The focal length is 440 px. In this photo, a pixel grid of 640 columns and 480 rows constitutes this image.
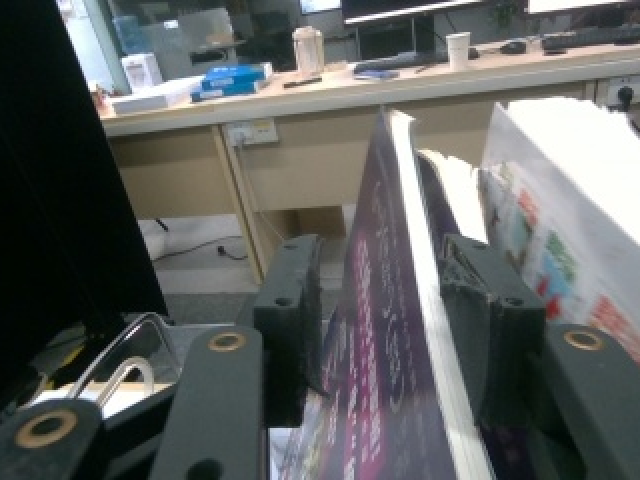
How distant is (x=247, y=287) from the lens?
5.936 ft

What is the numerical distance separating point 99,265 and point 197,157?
1.609 feet

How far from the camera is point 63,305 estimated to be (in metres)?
1.523

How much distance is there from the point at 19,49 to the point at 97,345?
0.930m

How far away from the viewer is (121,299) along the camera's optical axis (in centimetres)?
147.5

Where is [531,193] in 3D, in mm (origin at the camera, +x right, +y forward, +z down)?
(73, 147, -16)

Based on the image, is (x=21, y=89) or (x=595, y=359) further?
(x=21, y=89)

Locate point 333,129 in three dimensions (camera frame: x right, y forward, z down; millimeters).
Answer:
(44, 1434, -365)

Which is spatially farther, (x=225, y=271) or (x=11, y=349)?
(x=225, y=271)

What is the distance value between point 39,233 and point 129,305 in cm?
34.9

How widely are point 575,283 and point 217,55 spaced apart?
5.212 metres

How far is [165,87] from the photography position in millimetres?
1770

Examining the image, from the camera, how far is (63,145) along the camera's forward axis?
122.0cm

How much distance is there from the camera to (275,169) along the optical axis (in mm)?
1553

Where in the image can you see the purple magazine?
(389, 331)

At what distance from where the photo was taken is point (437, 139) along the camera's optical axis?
54.26 inches

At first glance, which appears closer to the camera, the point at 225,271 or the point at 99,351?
the point at 99,351

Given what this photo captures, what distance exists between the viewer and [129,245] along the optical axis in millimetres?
1371
